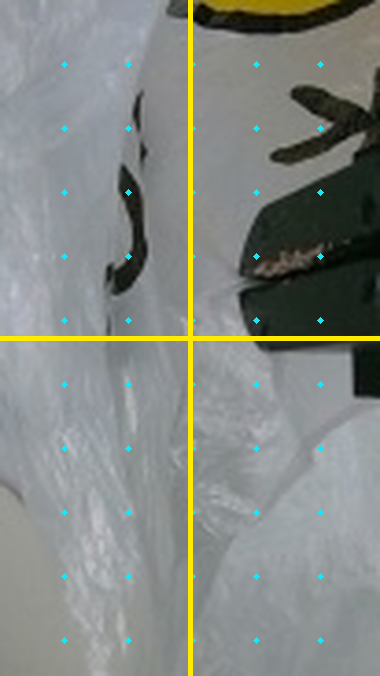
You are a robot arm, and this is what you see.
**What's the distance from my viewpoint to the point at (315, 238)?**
Roughly 8.7 cm.

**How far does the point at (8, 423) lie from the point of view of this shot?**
It's 32.8 cm away.

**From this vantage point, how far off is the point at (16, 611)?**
The depth is 28.1 cm.

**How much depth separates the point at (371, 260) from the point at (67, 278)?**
22.6 cm farther.

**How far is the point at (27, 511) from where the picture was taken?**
Roughly 32.5 cm from the viewpoint.

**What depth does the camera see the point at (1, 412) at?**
Estimated at 33.2 cm.

